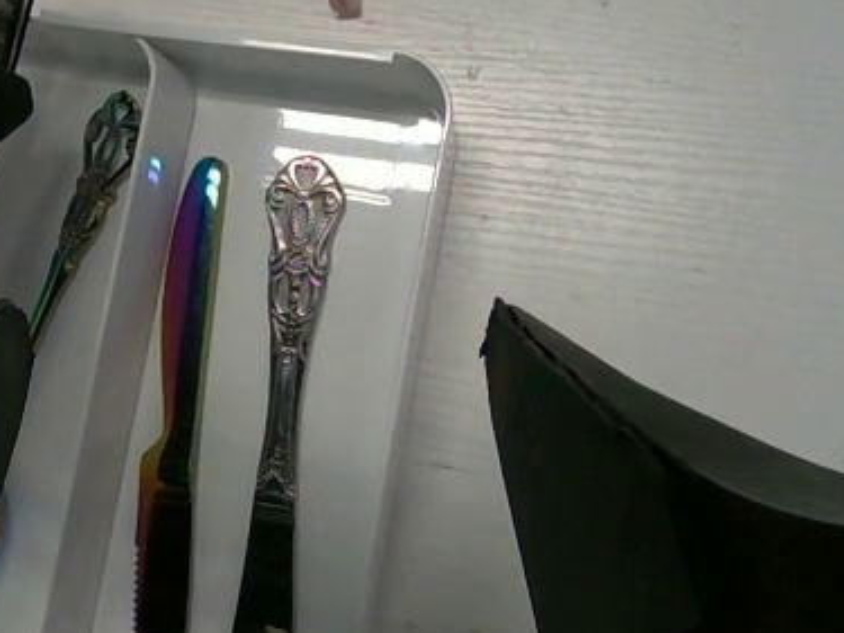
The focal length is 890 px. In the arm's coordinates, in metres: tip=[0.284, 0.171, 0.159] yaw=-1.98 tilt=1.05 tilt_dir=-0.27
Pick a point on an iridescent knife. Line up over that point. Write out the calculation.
Iridescent knife: pixel (181, 350)
Spot straight below the gripper: (379, 343)
Error right in the image ≈ -0.066 m
Error up in the image ≈ -0.003 m
Image right, in the arm's axes = (cos(yaw), sin(yaw)) = (cos(-1.98), sin(-1.98)) = (-0.398, -0.917)
Image up, in the arm's axes = (-sin(yaw), cos(yaw)) = (0.917, -0.398)
Move = error right × image right + error up × image up = -0.066 × (-0.398, -0.917) + (-0.003) × (0.917, -0.398) = (0.024, 0.062) m
Target = tip + move = (0.284, 0.171) + (0.024, 0.062) = (0.308, 0.233) m
Distance to move = √(0.024² + 0.062²) = 0.066 m
Lined up before moving (within 0.02 m)? 0.066 ≥ 0.02, so no
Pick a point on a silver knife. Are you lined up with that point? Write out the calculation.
Silver knife: pixel (282, 327)
Spot straight below the gripper: (379, 343)
Error right in the image ≈ -0.032 m
Error up in the image ≈ 0.005 m
Image right, in the arm's axes = (cos(yaw), sin(yaw)) = (cos(-1.98), sin(-1.98)) = (-0.398, -0.917)
Image up, in the arm's axes = (-sin(yaw), cos(yaw)) = (0.917, -0.398)
Move = error right × image right + error up × image up = -0.032 × (-0.398, -0.917) + 0.005 × (0.917, -0.398) = (0.017, 0.027) m
Target = tip + move = (0.284, 0.171) + (0.017, 0.027) = (0.301, 0.198) m
Distance to move = √(0.017² + 0.027²) = 0.032 m
Lined up (within 0.02 m)? 0.032 ≥ 0.02, so no
